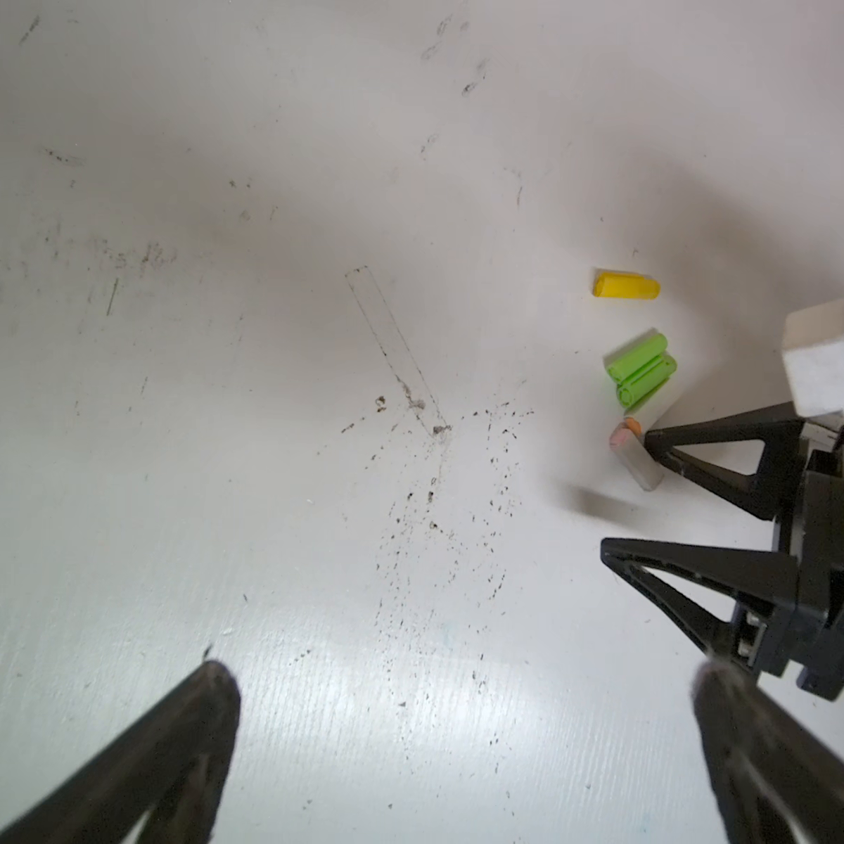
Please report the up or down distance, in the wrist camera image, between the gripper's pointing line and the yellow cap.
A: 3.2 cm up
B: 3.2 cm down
A
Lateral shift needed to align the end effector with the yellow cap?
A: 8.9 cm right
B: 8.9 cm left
A
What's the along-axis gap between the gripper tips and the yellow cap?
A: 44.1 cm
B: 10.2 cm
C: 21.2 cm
C
